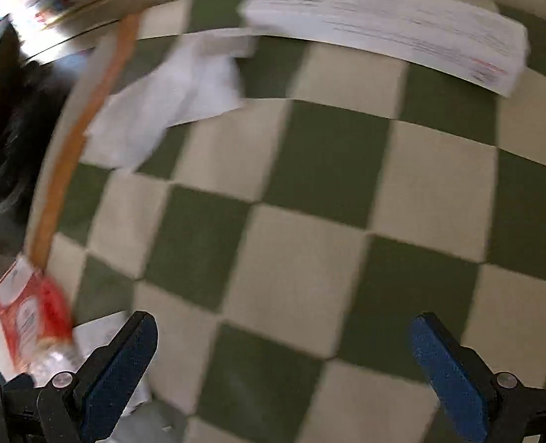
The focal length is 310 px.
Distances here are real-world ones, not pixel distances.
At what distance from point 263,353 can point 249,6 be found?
0.934 ft

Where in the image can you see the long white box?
[390,23]

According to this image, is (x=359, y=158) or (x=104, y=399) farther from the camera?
(x=359, y=158)

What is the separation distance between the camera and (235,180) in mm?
237

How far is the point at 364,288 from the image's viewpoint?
0.640ft

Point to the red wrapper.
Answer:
(33, 316)

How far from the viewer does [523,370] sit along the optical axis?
0.14 m

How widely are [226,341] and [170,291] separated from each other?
6.1 centimetres

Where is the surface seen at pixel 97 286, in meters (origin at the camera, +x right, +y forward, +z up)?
(-0.172, 0.257, -0.063)

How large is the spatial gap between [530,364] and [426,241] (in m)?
0.13

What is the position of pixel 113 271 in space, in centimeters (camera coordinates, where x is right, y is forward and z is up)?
(-14.9, 25.5, -4.6)

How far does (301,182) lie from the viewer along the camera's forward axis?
221mm

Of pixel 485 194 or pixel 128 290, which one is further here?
pixel 128 290

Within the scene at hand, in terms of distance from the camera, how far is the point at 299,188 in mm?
221

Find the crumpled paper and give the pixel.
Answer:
(176,98)

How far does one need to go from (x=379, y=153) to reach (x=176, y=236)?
171mm

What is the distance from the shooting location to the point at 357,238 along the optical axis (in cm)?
20.2

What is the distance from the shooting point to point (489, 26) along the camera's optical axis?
143 millimetres

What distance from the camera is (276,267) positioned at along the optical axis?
0.22 metres

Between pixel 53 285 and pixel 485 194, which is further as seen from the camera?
pixel 53 285
